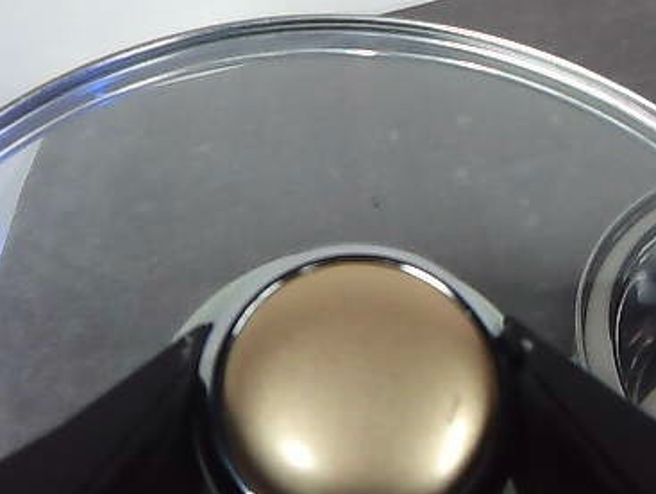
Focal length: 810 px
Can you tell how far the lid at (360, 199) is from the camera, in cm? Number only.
64.9
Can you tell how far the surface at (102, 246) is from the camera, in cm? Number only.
70.3
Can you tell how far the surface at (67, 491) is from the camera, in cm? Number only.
8.3
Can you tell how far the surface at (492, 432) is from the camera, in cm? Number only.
10.1
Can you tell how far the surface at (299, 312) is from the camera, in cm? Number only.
10.8
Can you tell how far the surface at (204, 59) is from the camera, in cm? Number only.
19.0
